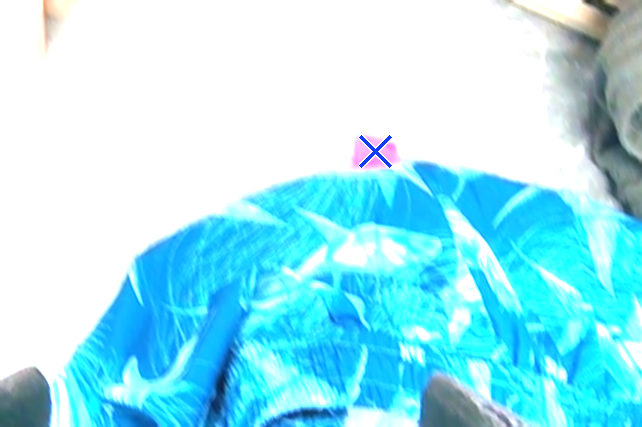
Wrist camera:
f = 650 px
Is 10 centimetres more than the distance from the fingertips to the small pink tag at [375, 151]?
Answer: no
